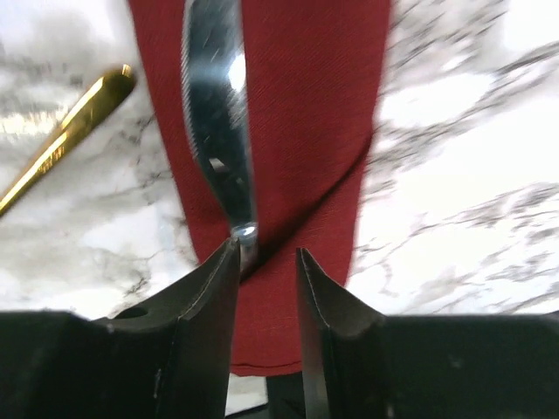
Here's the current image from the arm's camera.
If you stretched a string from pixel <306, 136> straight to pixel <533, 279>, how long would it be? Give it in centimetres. 32.4 centimetres
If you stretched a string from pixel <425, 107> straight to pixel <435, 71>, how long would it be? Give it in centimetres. 1.8 centimetres
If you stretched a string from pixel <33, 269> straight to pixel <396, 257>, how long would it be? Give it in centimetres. 22.0 centimetres
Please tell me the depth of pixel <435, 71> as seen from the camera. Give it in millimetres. 164 millimetres
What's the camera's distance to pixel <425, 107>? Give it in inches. 6.9 inches
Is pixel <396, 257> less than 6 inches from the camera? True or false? false
